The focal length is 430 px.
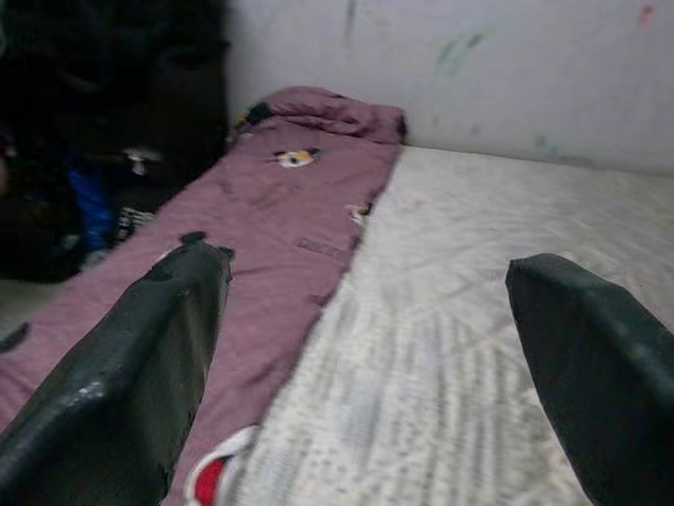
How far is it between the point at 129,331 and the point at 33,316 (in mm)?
727

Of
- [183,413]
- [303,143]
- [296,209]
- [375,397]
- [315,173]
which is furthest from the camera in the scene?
[303,143]

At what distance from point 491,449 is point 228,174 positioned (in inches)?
31.86

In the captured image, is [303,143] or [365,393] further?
[303,143]

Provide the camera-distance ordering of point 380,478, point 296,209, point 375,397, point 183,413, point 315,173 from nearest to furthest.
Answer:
point 183,413
point 380,478
point 375,397
point 296,209
point 315,173

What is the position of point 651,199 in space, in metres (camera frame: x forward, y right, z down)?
(1.066, 0.775, -0.126)

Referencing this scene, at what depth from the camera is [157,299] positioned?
0.228ft

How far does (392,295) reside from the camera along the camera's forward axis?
727mm

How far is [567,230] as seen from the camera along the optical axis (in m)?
0.923

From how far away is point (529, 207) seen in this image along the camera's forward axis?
100.7 centimetres

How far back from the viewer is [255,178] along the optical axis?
1.021 meters

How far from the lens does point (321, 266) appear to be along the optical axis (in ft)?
2.490

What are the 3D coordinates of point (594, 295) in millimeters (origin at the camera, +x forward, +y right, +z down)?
(74, 44, 8)

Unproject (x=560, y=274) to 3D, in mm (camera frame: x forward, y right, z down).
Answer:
(85, 44, 5)

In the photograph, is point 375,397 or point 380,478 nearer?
point 380,478

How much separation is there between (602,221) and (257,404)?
0.855 metres

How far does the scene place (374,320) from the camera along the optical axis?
2.218 ft

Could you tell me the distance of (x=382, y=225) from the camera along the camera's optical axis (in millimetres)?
919

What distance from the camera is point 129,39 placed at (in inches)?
37.11

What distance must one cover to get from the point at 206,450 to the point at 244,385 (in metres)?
0.091

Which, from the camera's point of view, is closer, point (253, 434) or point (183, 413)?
point (183, 413)

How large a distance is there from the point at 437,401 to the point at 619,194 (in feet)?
2.823

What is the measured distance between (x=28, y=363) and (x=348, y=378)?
413 millimetres
